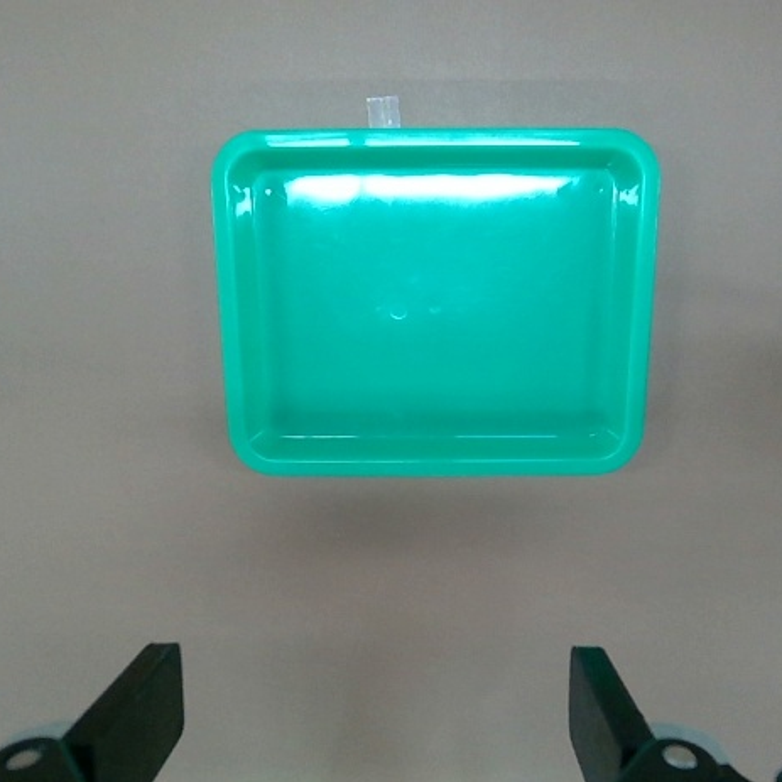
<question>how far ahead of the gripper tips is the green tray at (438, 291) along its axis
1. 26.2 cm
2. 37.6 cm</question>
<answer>2</answer>
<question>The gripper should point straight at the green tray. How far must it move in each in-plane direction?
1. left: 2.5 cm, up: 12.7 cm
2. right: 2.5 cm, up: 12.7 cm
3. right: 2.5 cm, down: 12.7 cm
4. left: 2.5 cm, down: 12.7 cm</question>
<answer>2</answer>
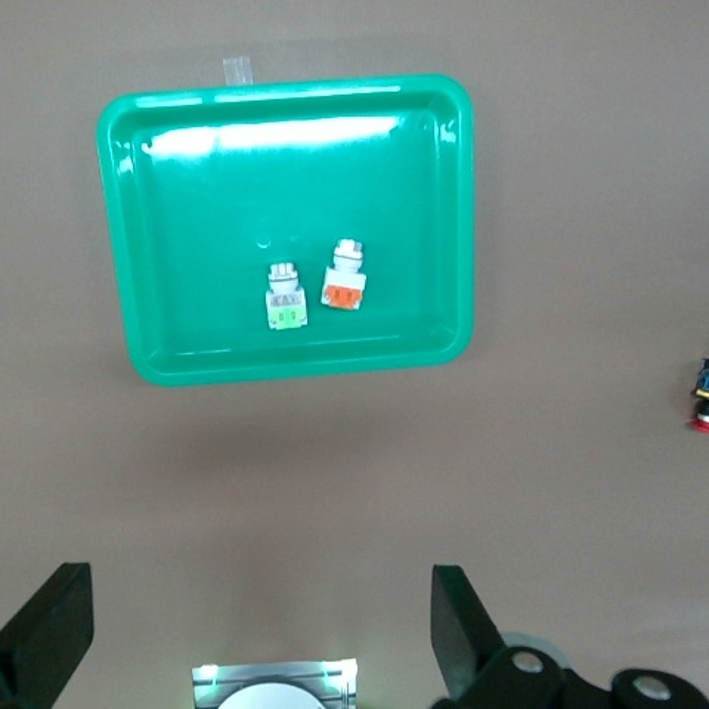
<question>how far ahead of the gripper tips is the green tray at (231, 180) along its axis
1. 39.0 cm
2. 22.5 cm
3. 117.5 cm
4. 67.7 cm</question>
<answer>1</answer>
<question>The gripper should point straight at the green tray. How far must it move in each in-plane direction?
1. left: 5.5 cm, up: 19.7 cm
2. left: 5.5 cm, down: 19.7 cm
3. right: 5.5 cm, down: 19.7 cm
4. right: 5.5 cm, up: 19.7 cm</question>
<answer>1</answer>
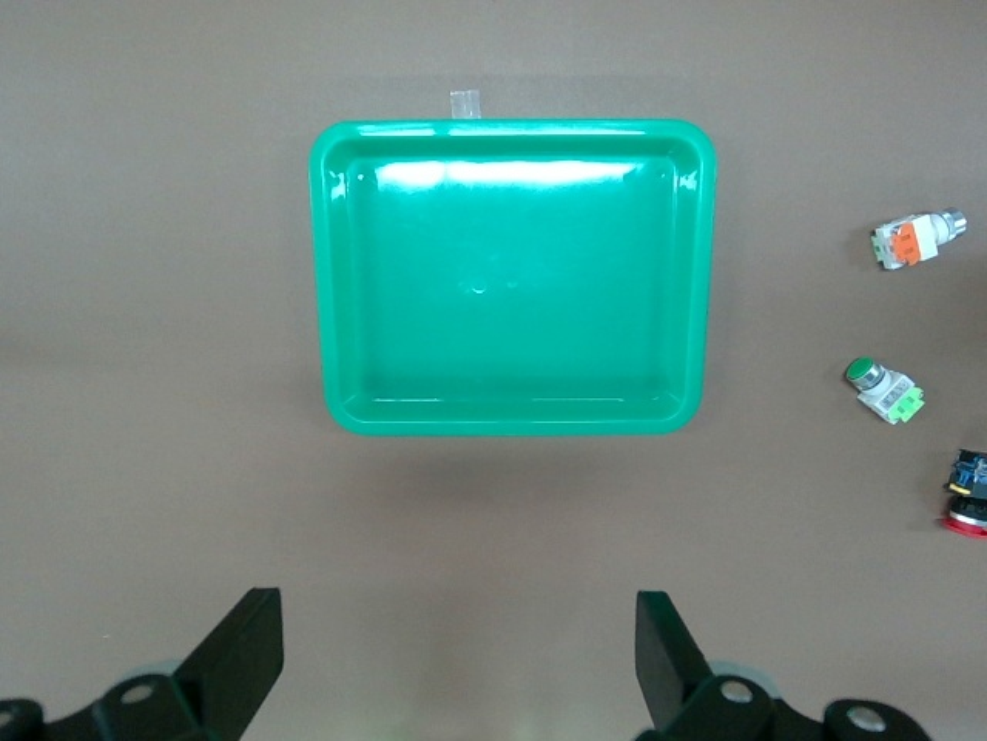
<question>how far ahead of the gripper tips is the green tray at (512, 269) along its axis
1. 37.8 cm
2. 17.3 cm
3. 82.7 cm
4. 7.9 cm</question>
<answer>1</answer>
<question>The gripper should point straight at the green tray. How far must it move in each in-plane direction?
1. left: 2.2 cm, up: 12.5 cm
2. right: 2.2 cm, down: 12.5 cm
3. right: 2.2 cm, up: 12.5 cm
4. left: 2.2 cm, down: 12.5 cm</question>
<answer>3</answer>
